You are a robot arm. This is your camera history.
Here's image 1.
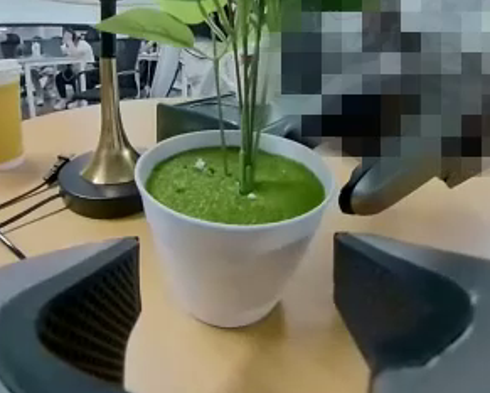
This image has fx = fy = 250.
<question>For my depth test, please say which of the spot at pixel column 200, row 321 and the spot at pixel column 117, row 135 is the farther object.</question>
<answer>the spot at pixel column 117, row 135</answer>
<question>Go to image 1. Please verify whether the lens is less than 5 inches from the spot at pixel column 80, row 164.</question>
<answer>no</answer>
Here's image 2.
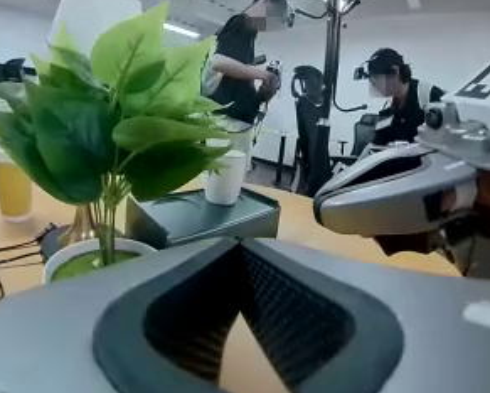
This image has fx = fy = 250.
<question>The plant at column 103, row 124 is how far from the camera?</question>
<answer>about 5.6 inches</answer>
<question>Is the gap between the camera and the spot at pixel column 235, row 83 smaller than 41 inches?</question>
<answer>no</answer>
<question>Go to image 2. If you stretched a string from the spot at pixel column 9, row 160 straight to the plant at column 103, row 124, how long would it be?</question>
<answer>about 14.4 inches</answer>
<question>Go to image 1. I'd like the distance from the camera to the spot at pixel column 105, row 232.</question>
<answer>about 8.7 inches</answer>
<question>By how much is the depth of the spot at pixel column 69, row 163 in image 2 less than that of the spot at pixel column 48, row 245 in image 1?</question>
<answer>2.2 inches</answer>
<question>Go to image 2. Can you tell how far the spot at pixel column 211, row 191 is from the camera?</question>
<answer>about 18.1 inches</answer>
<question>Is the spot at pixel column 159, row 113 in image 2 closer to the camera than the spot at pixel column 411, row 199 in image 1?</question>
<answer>yes</answer>
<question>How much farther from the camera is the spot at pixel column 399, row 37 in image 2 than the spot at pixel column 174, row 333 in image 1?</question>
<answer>103.9 inches</answer>
